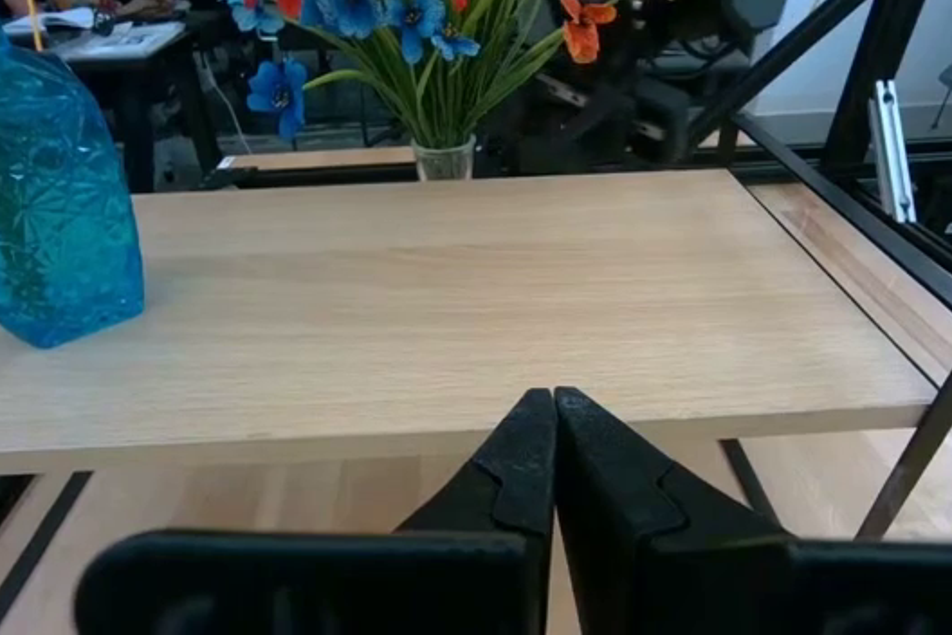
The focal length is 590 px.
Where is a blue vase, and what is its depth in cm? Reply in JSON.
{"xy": [9, 183], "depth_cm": 19.1}
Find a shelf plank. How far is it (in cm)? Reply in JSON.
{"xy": [437, 312], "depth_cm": 24.2}
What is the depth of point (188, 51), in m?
1.921
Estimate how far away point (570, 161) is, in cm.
43.4
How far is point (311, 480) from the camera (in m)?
0.357
